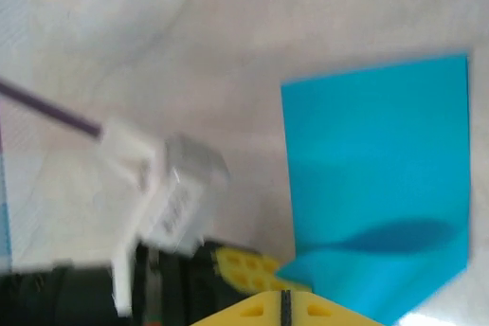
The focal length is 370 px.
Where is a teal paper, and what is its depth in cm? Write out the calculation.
Pixel: (378, 160)
Edges: (291, 188), (468, 189)
Apparent size = √((468 - 291)² + (189 - 188)²) = 177 px
Real size ≈ 9.9 cm
Depth = focal length · real size / apparent size = 370 · 9.9 / 177 = 20.7 cm
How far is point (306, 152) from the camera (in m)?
0.220
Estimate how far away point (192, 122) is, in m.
0.282
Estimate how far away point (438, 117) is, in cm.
17.3
